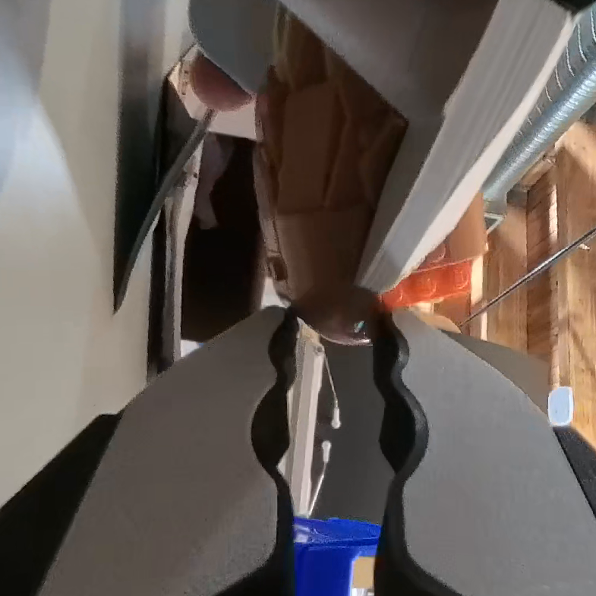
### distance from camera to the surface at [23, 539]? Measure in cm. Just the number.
7.4

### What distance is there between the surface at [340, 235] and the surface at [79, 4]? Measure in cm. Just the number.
13.5

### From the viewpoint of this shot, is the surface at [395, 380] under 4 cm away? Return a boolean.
False

